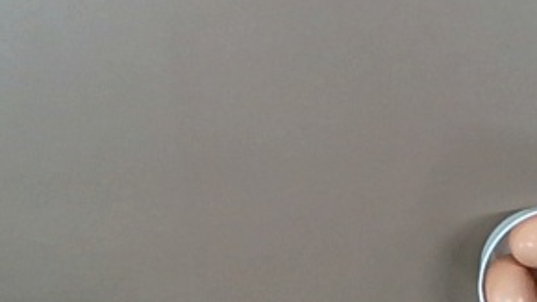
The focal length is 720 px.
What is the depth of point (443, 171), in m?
0.568
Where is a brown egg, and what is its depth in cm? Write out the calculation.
Pixel: (512, 297)
Endpoints: (485, 295), (534, 286)
Size in pixels = sqrt((534 - 485)^2 + (295 - 286)^2) = 50 px
True size: about 3.7 cm
Depth = focal length * true size / size in pixels = 720 * 3.7 / 50 = 53.3 cm
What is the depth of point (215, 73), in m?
0.562
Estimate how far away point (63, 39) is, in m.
0.560
